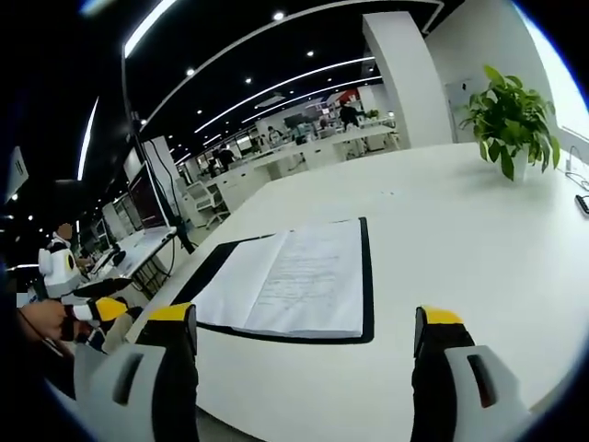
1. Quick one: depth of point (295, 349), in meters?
0.229
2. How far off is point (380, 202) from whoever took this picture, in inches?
20.0
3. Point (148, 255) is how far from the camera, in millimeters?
452
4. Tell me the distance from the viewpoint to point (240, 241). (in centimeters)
59.5
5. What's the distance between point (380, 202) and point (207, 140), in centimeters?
634.3
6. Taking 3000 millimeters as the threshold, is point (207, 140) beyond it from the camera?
yep
